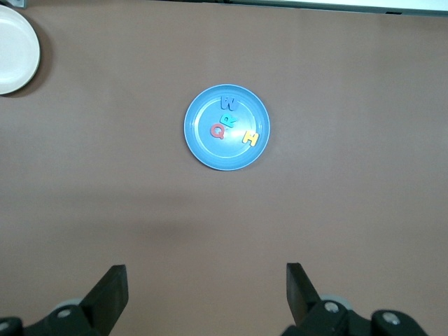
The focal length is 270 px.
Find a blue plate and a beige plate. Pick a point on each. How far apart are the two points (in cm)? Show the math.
Blue plate: pixel (211, 150), depth ≈ 63.9 cm
Beige plate: pixel (14, 49), depth ≈ 62.0 cm
Difference in the image plane ≈ 50.9 cm
Depth difference = 63.9 - 62.0 = 1.9 cm
Total distance = sqrt(difference in the image plane^2 + depth difference^2) = sqrt(50.9^2 + 1.9^2) = 50.9 cm
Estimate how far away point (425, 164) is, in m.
0.659
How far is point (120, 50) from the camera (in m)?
0.636
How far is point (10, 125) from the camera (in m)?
0.634
